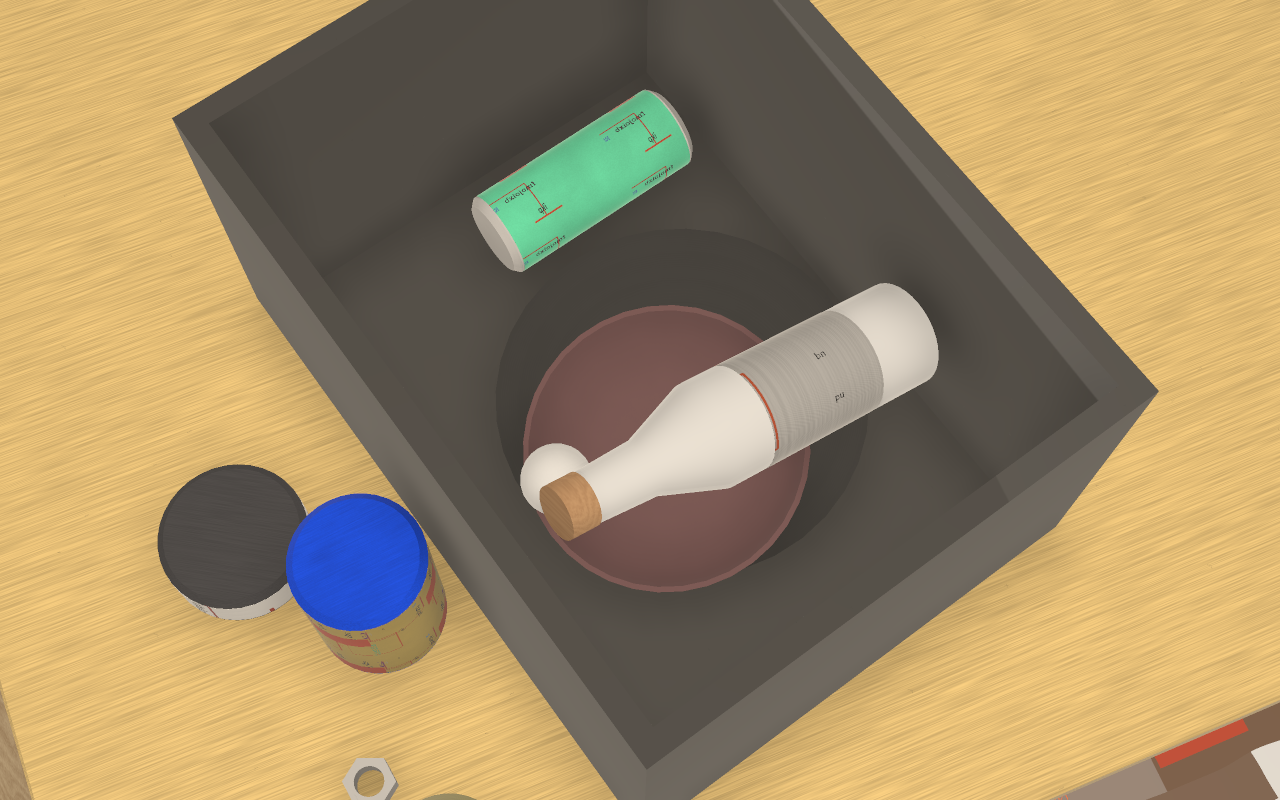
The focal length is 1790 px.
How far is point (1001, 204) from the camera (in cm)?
112.7
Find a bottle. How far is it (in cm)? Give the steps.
Pixel: (756, 408)
Edges: (712, 368), (763, 469)
Apparent span = sqrt((763 - 712)^2 + (469 - 368)^2) = 113 px
True span: about 5.8 cm
Depth = focal length * true span / apparent span = 1790 * 5.8 / 113 = 91.9 cm
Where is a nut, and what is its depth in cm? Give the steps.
Pixel: (367, 766)
Edges: (344, 779), (394, 779)
Apparent span = 394 - 344 = 50 px
True span: about 2.7 cm
Depth = focal length * true span / apparent span = 1790 * 2.7 / 50 = 96.7 cm
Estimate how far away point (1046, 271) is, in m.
0.868
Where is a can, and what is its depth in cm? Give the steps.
Pixel: (582, 180)
Edges: (487, 241), (679, 117)
Apparent span = sqrt((679 - 487)^2 + (241 - 117)^2) = 229 px
True span: about 13.9 cm
Depth = focal length * true span / apparent span = 1790 * 13.9 / 229 = 108.7 cm
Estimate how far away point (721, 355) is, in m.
1.026
